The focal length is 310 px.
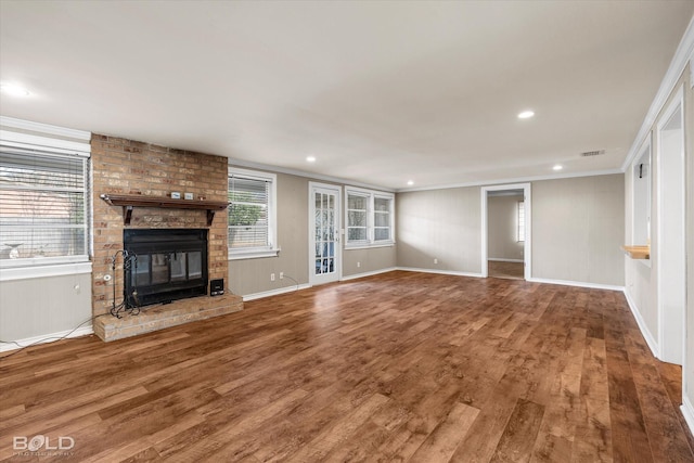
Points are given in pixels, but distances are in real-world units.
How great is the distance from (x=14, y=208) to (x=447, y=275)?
7.65 m

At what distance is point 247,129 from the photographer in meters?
3.54

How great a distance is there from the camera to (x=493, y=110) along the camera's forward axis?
297cm

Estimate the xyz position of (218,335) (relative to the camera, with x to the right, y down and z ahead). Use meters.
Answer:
(-1.47, 1.19, 3.54)

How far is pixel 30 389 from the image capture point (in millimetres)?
2385

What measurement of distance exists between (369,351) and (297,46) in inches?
104

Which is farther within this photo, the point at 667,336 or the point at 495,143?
the point at 495,143

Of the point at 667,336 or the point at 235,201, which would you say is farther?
the point at 235,201

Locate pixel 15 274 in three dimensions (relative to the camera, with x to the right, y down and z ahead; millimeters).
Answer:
(-3460, 453, 3234)

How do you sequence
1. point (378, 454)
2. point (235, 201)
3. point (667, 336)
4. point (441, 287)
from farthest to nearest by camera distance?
point (441, 287) > point (235, 201) > point (667, 336) > point (378, 454)

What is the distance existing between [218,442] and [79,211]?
11.3ft

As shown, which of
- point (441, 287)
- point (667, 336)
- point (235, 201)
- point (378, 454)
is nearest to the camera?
point (378, 454)

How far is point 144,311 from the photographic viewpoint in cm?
388

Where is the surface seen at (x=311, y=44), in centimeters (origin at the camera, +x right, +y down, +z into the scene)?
(-22, -115, 191)

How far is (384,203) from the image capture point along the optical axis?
8.76m

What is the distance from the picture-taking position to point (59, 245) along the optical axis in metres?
3.57

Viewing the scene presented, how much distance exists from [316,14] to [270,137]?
233 centimetres

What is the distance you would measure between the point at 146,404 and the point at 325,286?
4374mm

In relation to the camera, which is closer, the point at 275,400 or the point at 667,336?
the point at 275,400

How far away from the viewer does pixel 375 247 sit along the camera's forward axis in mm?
8180

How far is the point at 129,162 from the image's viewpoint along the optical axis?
3.94 meters

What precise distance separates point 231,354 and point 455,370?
2.10 m

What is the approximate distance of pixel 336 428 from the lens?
74.2 inches
